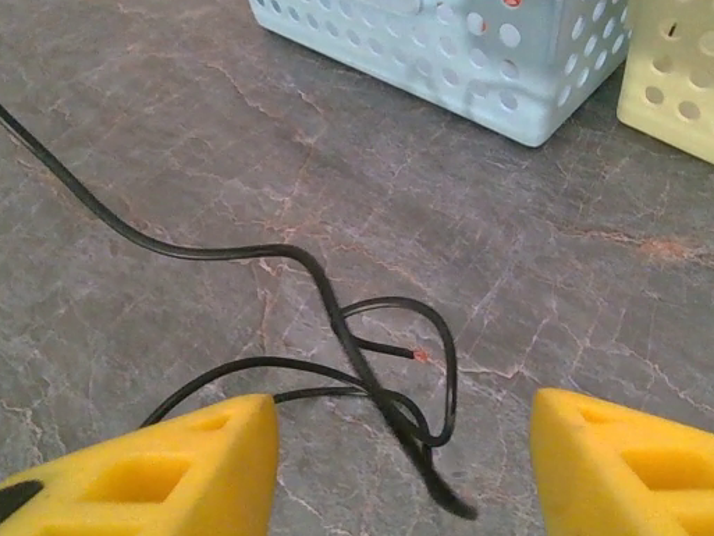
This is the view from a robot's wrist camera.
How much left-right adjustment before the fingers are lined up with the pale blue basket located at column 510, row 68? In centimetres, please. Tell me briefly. 4.1 centimeters to the right or so.
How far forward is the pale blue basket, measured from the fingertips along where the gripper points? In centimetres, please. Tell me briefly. Approx. 14.0 centimeters.
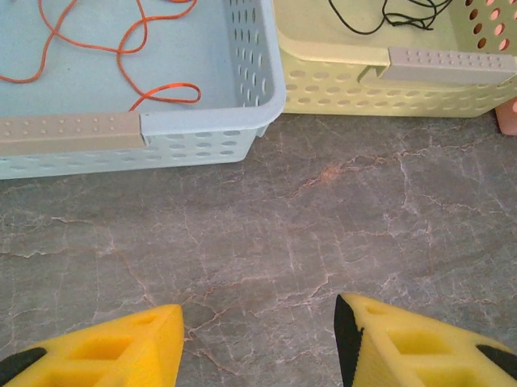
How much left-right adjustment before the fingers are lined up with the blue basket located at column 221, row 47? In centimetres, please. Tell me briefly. 2.9 centimeters to the left or so.
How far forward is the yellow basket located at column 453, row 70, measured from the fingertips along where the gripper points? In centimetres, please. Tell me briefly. Approx. 11.6 centimeters.
